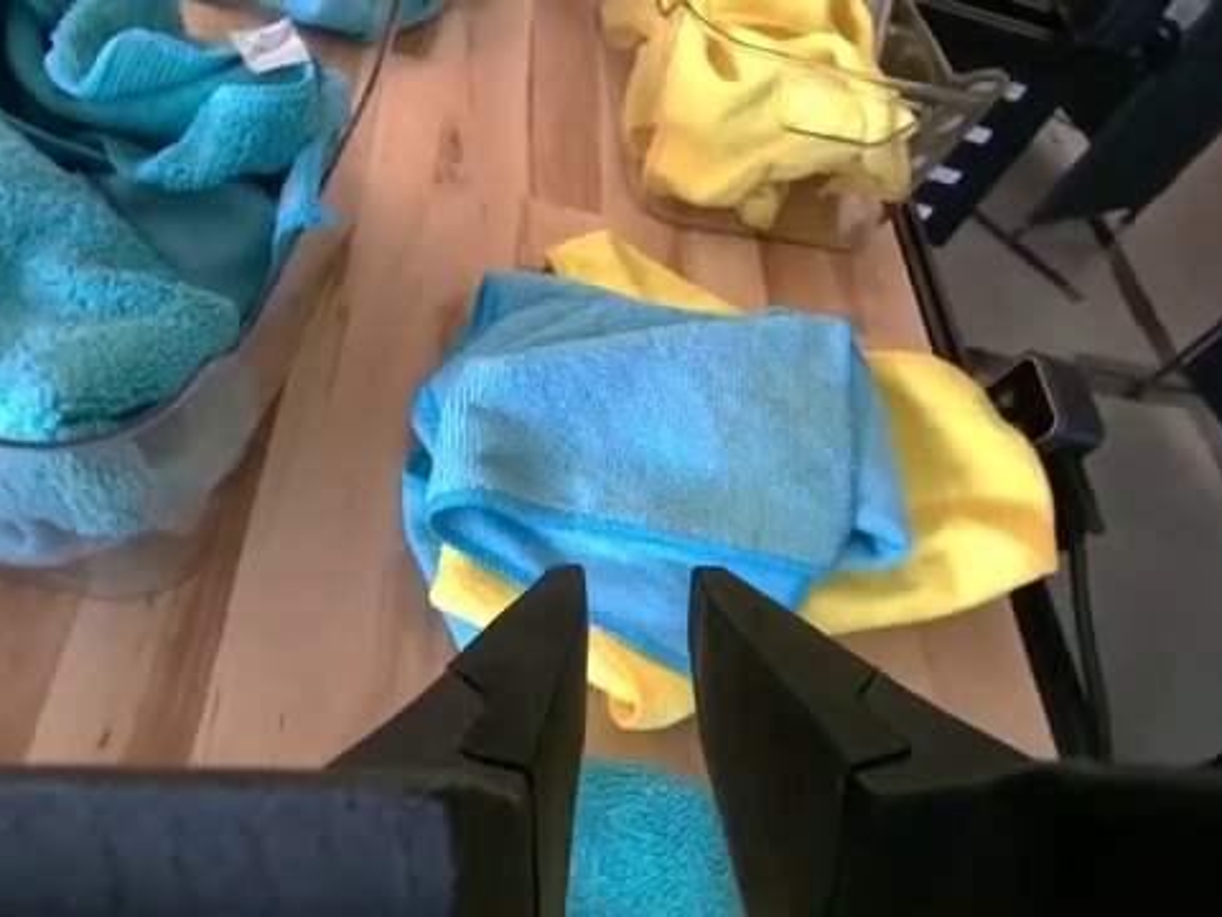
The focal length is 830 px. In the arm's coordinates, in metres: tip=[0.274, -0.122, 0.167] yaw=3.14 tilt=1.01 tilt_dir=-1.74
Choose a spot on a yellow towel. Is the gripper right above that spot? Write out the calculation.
Yellow towel: at (737, 115)
Going straight down, the gripper lands at: (460, 871)
Error right in the picture ≈ 0.092 m
Error up in the picture ≈ 0.307 m
Picture right, in the arm's axes = (cos(yaw), sin(yaw)) = (cos(3.14), sin(3.14)) = (-1.000, 0.002)
Picture up, in the arm's axes = (-sin(yaw), cos(yaw)) = (-0.002, -1.000)
Move = error right · picture right + error up · picture up = 0.092 · (-1.000, 0.002) + 0.307 · (-0.002, -1.000) = (-0.093, -0.307) m
Goal = tip + move = (0.274, -0.122) + (-0.093, -0.307) = (0.181, -0.429) m
Length of the move = √((-0.093)² + (-0.307)²) = 0.321 m
Lined up (within 0.02 m)? 0.321 ≥ 0.02, so no
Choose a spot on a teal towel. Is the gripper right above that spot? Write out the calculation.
Teal towel: at (653, 441)
Going straight down, the gripper lands at: (460, 871)
Error right in the picture ≈ 0.048 m
Error up in the picture ≈ 0.127 m
Picture right, in the arm's axes = (cos(yaw), sin(yaw)) = (cos(3.14), sin(3.14)) = (-1.000, 0.002)
Picture up, in the arm's axes = (-sin(yaw), cos(yaw)) = (-0.002, -1.000)
Move = error right · picture right + error up · picture up = 0.048 · (-1.000, 0.002) + 0.127 · (-0.002, -1.000) = (-0.048, -0.127) m
Goal = tip + move = (0.274, -0.122) + (-0.048, -0.127) = (0.226, -0.249) m
Length of the move = √((-0.048)² + (-0.127)²) = 0.136 m
Lined up (within 0.02 m)? 0.136 ≥ 0.02, so no
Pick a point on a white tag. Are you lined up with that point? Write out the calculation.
White tag: at (273, 49)
Going straight down, the gripper lands at: (460, 871)
Error right in the picture ≈ -0.094 m
Error up in the picture ≈ 0.214 m
Picture right, in the arm's axes = (cos(yaw), sin(yaw)) = (cos(3.14), sin(3.14)) = (-1.000, 0.002)
Picture up, in the arm's axes = (-sin(yaw), cos(yaw)) = (-0.002, -1.000)
Move = error right · picture right + error up · picture up = -0.094 · (-1.000, 0.002) + 0.214 · (-0.002, -1.000) = (0.094, -0.214) m
Goal = tip + move = (0.274, -0.122) + (0.094, -0.214) = (0.368, -0.336) m
Length of the move = √(0.094² + (-0.214)²) = 0.234 m
Lined up (within 0.02 m)? 0.234 ≥ 0.02, so no
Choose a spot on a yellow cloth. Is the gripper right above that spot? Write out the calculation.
Yellow cloth: at (968, 462)
Going straight down, the gripper lands at: (460, 871)
Error right in the picture ≈ 0.189 m
Error up in the picture ≈ 0.152 m
Picture right, in the arm's axes = (cos(yaw), sin(yaw)) = (cos(3.14), sin(3.14)) = (-1.000, 0.002)
Picture up, in the arm's axes = (-sin(yaw), cos(yaw)) = (-0.002, -1.000)
Move = error right · picture right + error up · picture up = 0.189 · (-1.000, 0.002) + 0.152 · (-0.002, -1.000) = (-0.189, -0.152) m
Goal = tip + move = (0.274, -0.122) + (-0.189, -0.152) = (0.085, -0.274) m
Length of the move = √((-0.189)² + (-0.152)²) = 0.243 m
Lined up (within 0.02 m)? 0.243 ≥ 0.02, so no
